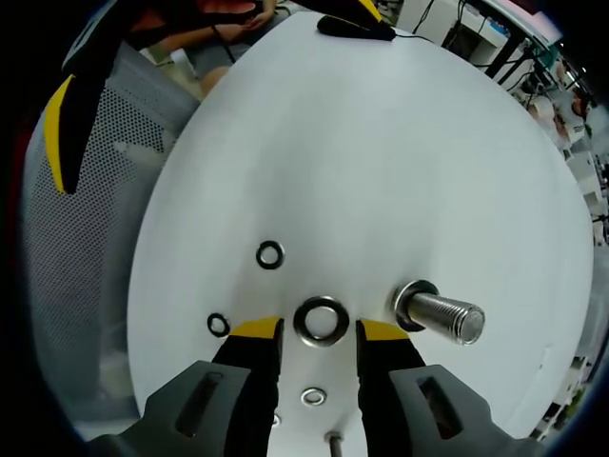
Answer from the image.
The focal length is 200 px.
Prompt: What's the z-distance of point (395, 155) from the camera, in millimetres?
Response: About 142 mm.

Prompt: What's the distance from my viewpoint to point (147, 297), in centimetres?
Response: About 12.8 cm.

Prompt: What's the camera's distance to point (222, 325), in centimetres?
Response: About 12.5 cm.

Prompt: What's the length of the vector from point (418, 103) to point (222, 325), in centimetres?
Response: About 26.3 cm.

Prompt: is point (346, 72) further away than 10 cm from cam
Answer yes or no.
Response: Yes.

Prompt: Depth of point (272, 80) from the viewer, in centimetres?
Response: About 15.8 cm.

